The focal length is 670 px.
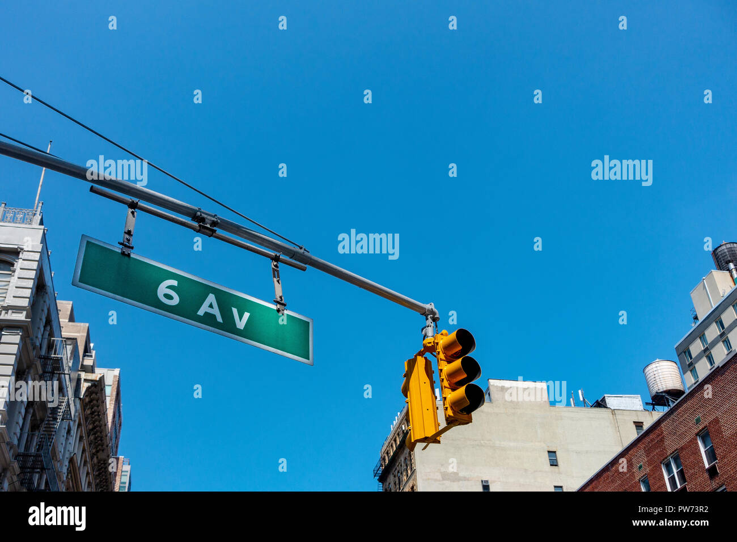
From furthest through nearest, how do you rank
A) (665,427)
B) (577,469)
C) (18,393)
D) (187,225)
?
1. (577,469)
2. (665,427)
3. (18,393)
4. (187,225)

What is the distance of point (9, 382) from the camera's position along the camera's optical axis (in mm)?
27578

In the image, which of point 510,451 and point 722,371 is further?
point 510,451

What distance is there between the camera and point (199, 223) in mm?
7621

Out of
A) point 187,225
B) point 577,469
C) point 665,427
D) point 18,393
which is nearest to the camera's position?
point 187,225

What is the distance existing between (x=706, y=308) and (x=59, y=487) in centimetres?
6160

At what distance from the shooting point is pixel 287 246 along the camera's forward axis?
325 inches

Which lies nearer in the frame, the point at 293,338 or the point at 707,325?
the point at 293,338

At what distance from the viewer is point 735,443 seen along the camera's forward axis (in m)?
29.6

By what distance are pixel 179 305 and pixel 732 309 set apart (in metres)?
65.8

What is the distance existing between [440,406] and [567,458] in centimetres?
6066

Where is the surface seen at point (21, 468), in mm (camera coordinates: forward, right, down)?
(30219, -15680, 8921)

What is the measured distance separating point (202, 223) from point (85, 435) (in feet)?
144

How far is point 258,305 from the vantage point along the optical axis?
7867 mm

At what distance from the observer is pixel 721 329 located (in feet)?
211

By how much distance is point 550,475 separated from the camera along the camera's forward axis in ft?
204

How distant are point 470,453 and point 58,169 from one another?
6016 cm

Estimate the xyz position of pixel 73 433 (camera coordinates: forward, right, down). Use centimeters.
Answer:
(4056, -1789, 984)

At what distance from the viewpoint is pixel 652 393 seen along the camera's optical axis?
7144cm

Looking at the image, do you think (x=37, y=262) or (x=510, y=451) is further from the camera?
(x=510, y=451)

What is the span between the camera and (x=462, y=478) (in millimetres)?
61656

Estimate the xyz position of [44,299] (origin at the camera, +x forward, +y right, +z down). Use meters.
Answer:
(32.34, -15.66, 1.38)
